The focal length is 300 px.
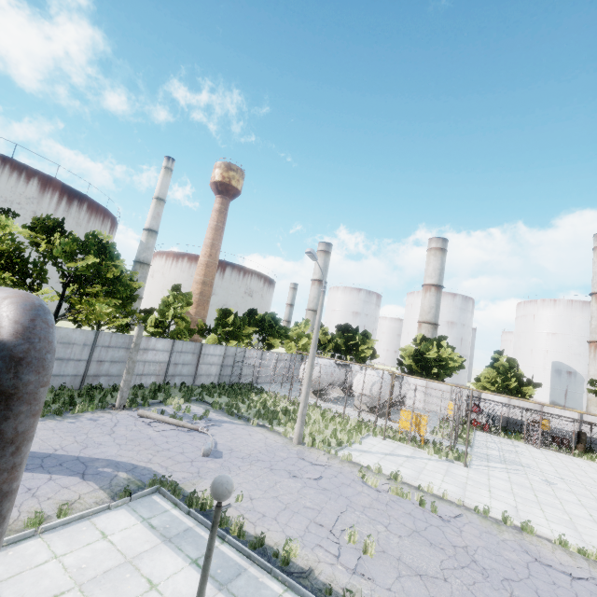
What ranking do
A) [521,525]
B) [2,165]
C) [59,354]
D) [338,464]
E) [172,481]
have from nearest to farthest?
[172,481] < [521,525] < [338,464] < [59,354] < [2,165]

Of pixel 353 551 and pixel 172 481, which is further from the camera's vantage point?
pixel 172 481

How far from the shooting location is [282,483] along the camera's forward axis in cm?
1144

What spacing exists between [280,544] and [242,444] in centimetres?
701

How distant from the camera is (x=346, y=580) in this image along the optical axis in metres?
7.21

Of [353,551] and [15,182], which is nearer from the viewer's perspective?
[353,551]

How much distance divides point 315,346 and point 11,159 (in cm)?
7853

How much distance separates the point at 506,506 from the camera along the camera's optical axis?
13.1 meters

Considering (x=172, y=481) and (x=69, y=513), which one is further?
(x=172, y=481)

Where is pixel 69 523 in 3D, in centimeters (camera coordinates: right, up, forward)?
(-566, -557, 738)

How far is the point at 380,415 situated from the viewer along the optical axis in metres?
27.0

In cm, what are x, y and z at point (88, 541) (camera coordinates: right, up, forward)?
(-489, -565, 694)

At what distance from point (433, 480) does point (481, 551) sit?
17.2 ft

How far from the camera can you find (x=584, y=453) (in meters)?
27.3

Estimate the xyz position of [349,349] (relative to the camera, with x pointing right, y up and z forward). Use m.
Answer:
(7.34, -7.34, 43.12)

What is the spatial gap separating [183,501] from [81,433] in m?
6.58

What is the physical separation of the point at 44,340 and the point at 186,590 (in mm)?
6154

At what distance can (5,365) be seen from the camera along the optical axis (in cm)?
320

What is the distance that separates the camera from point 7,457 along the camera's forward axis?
3.19 metres

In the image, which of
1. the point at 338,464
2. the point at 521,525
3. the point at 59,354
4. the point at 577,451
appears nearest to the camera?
the point at 521,525

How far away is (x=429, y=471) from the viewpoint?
15.7 metres

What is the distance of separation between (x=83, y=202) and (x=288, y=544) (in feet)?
288

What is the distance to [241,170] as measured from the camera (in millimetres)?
70250
